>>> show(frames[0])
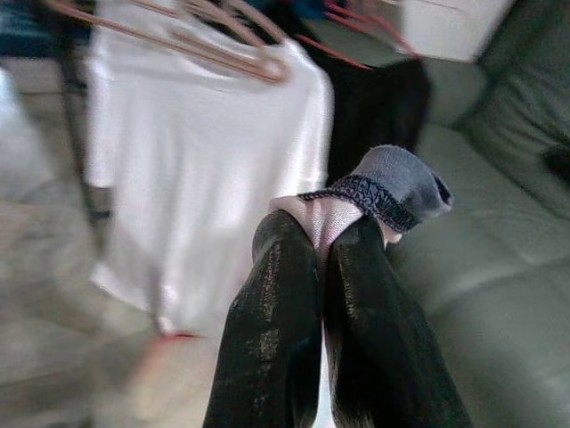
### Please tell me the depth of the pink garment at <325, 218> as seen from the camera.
Around 3.1 in.

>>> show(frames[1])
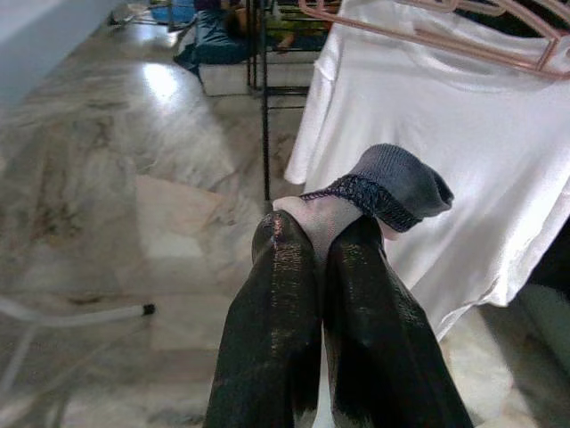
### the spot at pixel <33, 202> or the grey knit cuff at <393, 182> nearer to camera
The grey knit cuff at <393, 182>.

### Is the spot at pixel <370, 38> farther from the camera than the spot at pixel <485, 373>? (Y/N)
N.

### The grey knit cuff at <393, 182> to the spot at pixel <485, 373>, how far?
Around 36.3 in.

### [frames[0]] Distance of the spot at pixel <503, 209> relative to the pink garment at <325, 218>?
Around 37.2 in.

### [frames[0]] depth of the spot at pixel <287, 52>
Around 18.0 in.

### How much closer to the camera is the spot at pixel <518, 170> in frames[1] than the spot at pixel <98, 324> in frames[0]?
14.5 in.

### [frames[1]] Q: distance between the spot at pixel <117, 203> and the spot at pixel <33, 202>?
Around 8.9 in.

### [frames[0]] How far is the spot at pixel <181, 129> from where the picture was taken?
Around 22.9 in.

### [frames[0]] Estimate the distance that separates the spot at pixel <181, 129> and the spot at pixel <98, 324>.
Around 21.6 in.

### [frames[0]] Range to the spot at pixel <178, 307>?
Around 31.6 in.

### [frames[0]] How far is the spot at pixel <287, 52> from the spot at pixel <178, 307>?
Around 23.1 in.

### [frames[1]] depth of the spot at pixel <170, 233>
Around 39.2 in.

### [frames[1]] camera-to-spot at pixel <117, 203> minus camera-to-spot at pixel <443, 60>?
Around 22.7 in.

